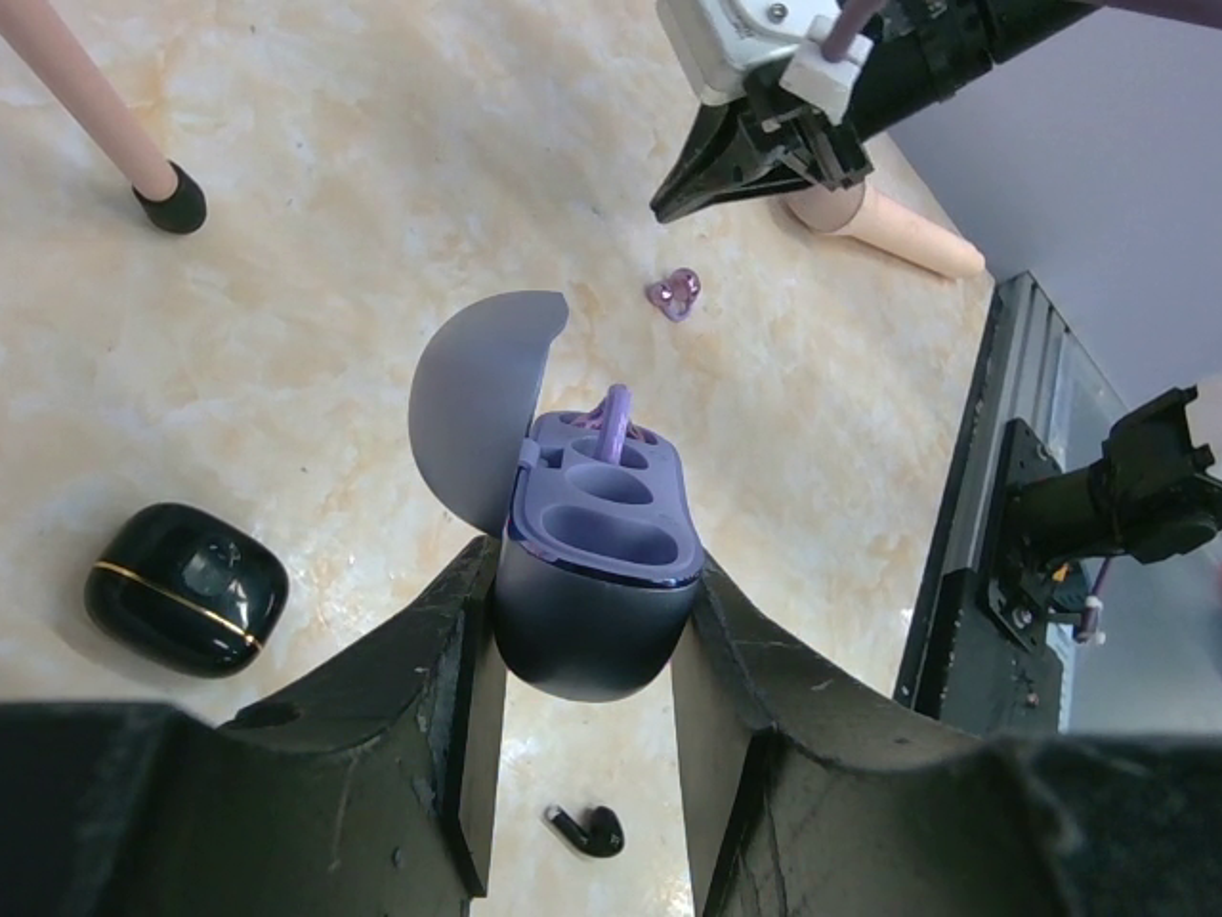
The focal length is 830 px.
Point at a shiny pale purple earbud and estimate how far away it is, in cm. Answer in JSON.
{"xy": [671, 295], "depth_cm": 44.4}
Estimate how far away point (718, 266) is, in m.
0.491
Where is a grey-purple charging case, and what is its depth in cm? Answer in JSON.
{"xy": [604, 554], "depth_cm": 11.3}
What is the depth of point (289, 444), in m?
0.296
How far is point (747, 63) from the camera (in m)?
0.251
